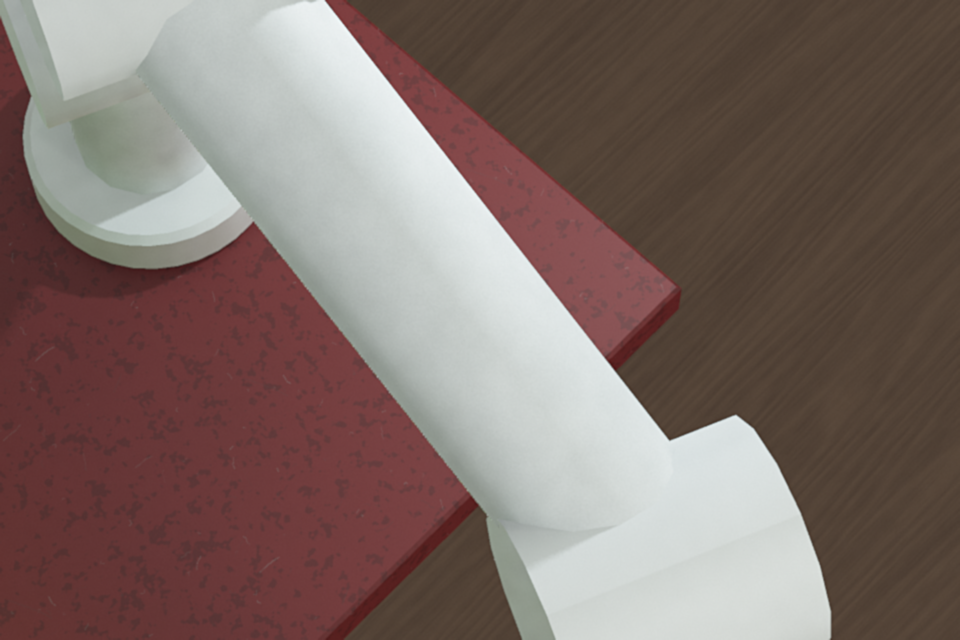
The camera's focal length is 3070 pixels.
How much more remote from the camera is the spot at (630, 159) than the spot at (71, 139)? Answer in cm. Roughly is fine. 105 cm more distance.
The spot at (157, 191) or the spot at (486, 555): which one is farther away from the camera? Looks like the spot at (486, 555).
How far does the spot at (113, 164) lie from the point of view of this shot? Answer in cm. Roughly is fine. 147 cm from the camera.
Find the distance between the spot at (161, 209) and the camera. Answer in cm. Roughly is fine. I'd say 149 cm.
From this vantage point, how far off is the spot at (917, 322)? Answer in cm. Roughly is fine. 250 cm from the camera.
